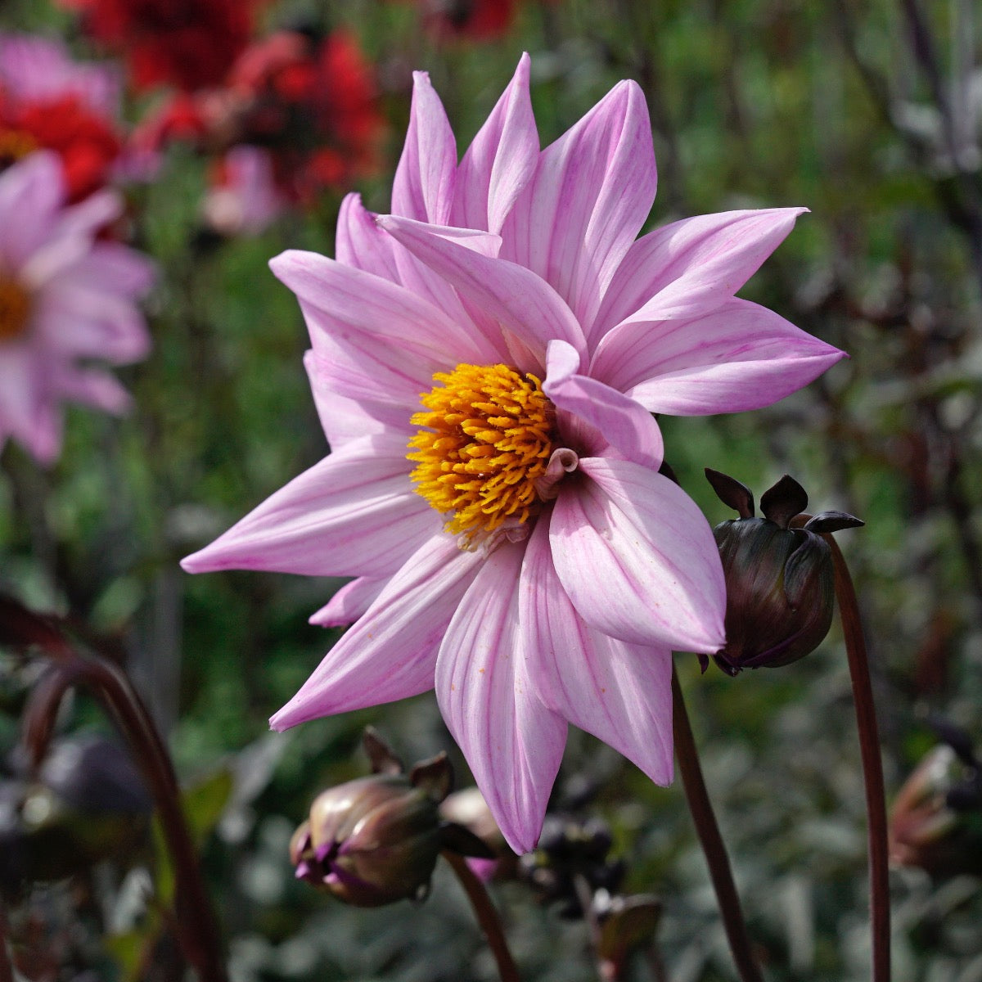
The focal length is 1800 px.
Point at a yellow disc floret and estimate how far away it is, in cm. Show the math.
Position in the image: (482, 447)
Edge pixels: (472, 537), (492, 367)
Size in the image = √((492 − 472)² + (537 − 367)²) = 171 px
True size ≈ 2.4 cm
Depth = focal length × true size ÷ size in the image = 1800 × 2.4 ÷ 171 = 25.3 cm
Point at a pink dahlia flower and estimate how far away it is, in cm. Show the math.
Position in the image: (520, 440)
Edge pixels: (509, 840), (526, 57)
Size in the image = √((526 − 509)² + (840 − 57)²) = 783 px
True size ≈ 10.4 cm
Depth = focal length × true size ÷ size in the image = 1800 × 10.4 ÷ 783 = 23.9 cm
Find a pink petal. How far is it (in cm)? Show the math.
Position in the image: (497, 702)
Edge pixels: (486, 560), (521, 849)
Size in the image = √((521 − 486)² + (849 − 560)²) = 291 px
True size ≈ 3.8 cm
Depth = focal length × true size ÷ size in the image = 1800 × 3.8 ÷ 291 = 23.5 cm
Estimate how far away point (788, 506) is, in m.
0.229
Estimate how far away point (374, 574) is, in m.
0.256
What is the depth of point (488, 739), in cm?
23.3
